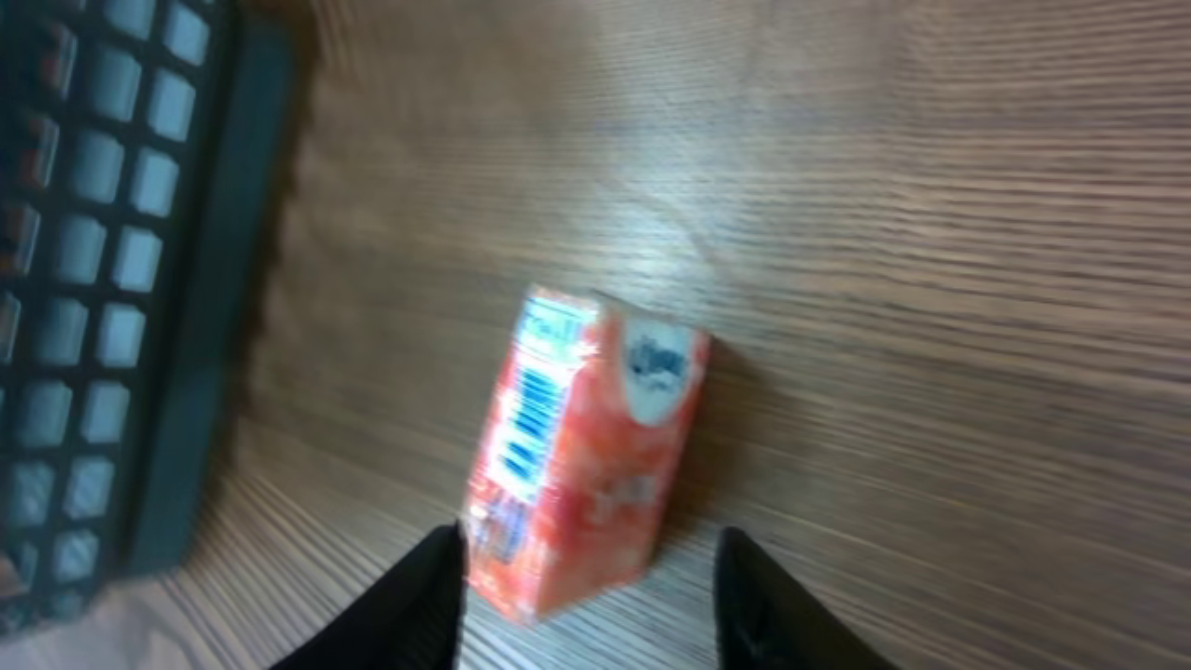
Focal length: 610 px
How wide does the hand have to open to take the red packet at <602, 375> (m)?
~0.051m
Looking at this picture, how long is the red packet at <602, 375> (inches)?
~2.9in
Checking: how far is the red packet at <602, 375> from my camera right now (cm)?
~13.1cm
